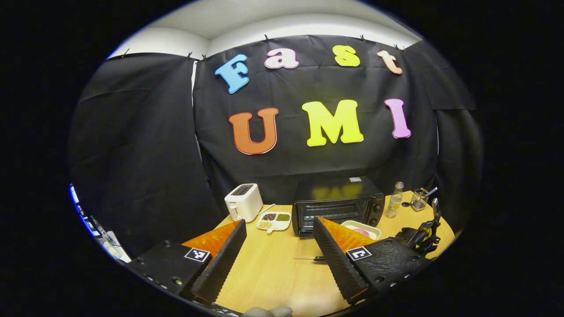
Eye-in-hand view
> Need depth of the point at (172, 114) from the camera. (in centimeters)
About 56.2 cm.
> Need depth of the point at (192, 81) from the camera. (in centimeters)
About 67.8 cm.
> Need depth of the point at (233, 169) from the camera. (in centimeters)
About 78.6 cm.
> Need depth of the point at (166, 151) from the camera. (in centimeters)
About 54.9 cm.
> Need depth of the point at (211, 174) from the camera. (in centimeters)
About 80.6 cm.
> Need depth of the point at (369, 162) from the camera. (in centimeters)
About 67.9 cm.
